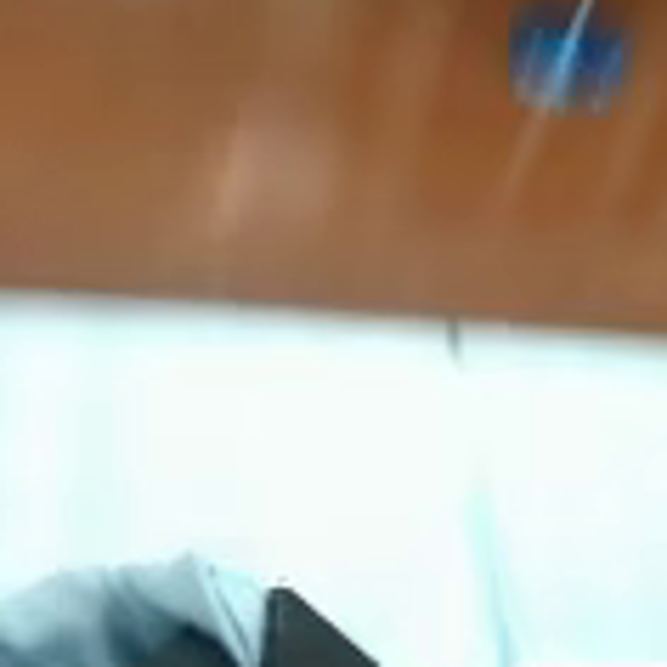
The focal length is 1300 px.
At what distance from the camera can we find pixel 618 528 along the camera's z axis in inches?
33.20

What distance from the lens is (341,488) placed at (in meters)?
0.813

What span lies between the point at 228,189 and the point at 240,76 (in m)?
0.133

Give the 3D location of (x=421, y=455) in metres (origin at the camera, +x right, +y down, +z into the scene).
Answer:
(0.057, 0.079, 0.845)

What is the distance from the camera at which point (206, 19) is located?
3.579 feet

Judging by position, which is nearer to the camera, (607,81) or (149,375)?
(149,375)

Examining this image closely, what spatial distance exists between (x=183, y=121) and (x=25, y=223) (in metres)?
0.168

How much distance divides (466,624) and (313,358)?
0.690 ft

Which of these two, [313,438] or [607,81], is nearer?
[313,438]

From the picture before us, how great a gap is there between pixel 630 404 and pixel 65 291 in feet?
1.304

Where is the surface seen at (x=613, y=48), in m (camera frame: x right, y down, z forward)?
(0.249, -0.255, 1.189)

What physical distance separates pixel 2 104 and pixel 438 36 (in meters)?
0.391

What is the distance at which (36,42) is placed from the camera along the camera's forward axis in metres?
1.026

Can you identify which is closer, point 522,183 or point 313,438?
point 313,438

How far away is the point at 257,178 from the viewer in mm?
982

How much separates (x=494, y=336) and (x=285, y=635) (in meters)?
0.766

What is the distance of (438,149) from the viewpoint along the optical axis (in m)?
1.048

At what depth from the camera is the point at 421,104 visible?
42.52 inches

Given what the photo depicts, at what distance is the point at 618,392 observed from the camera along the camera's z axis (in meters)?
0.919

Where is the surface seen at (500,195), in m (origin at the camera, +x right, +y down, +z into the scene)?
(0.130, -0.108, 1.029)

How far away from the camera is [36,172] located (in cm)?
93.5
